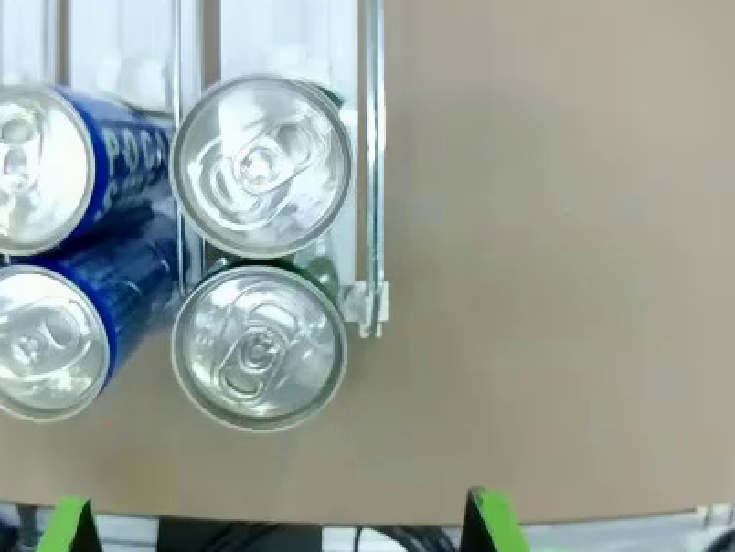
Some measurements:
**Question:** For the log: distance between the surface at (31, 446) and the surface at (673, 4) in cm?
**Answer:** 43.4

**Question:** Work out how far the surface at (428, 474) is from the camera's viewpoint. Measure in cm.
**Answer:** 35.7

**Question:** how far is it the surface at (26, 53) to the surface at (434, 395)
Measure in cm.
**Answer:** 27.5

**Question:** What's the camera's distance to the surface at (117, 536) in cm?
**Answer:** 52.2

**Question:** What's the distance from my viewpoint to the surface at (673, 4) in cm?
**Answer:** 31.1

**Question:** At what distance from the camera does the surface at (26, 53) appear in cm?
**Answer:** 28.9

**Question:** Give me the depth of the surface at (434, 395). Measure in cm.
**Answer:** 34.7

